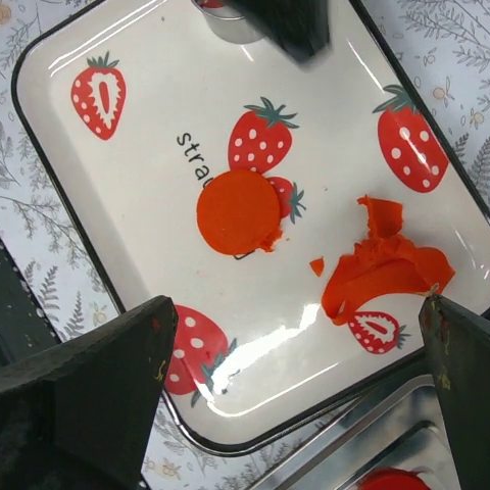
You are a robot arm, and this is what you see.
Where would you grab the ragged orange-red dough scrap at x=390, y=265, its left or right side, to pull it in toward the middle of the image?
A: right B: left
B: left
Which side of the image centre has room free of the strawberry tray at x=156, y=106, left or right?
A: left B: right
B: right
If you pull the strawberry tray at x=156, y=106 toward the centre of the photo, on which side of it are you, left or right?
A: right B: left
A: right
